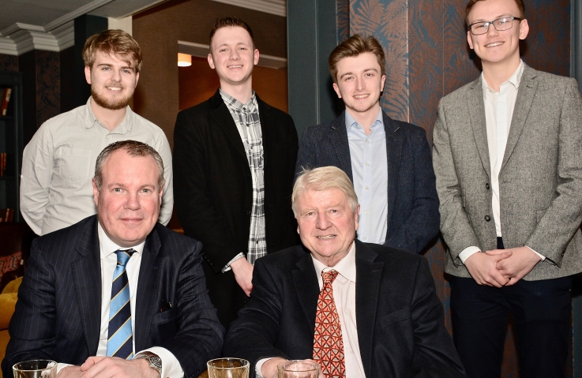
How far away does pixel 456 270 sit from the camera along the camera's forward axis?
2.48 meters

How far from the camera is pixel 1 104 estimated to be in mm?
6931

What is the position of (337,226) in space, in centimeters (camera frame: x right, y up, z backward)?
(14, -11, -177)

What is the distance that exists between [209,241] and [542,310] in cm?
134

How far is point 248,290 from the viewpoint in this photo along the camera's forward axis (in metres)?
2.39

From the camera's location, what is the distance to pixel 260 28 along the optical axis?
22.7ft

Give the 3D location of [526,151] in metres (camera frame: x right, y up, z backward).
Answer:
(0.94, 0.15, -2.37)

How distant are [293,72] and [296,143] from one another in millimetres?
690

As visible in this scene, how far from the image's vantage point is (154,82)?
5979mm

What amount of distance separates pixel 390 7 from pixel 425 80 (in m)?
0.36

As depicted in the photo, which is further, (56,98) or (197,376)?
(56,98)

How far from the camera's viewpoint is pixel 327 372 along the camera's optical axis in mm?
1671

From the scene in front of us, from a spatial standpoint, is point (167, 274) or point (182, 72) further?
point (182, 72)

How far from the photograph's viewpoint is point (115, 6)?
229 inches

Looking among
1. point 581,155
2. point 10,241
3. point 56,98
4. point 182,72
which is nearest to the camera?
point 581,155

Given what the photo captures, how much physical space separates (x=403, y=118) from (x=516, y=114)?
18.6 inches

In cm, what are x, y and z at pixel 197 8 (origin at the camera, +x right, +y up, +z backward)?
(-100, 193, -638)

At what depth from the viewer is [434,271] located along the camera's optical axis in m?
2.70

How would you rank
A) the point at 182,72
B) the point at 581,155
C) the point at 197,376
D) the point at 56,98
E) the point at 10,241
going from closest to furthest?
the point at 197,376
the point at 581,155
the point at 10,241
the point at 56,98
the point at 182,72

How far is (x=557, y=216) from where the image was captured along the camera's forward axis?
2249 mm

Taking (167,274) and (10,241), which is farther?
(10,241)

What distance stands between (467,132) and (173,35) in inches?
175

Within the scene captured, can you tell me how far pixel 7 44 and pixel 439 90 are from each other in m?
6.16
